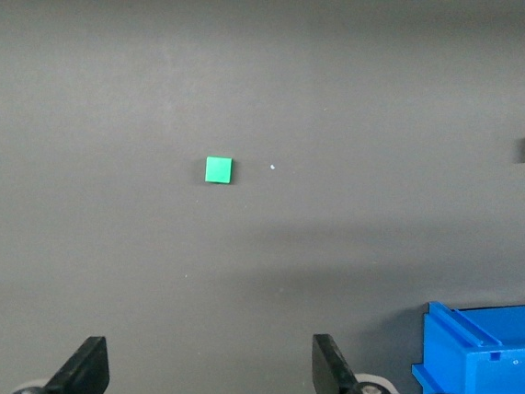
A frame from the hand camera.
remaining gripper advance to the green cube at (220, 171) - 36.7 cm
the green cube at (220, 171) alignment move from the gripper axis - left: 1.0 cm, then up: 10.8 cm
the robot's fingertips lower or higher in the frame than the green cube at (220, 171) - lower
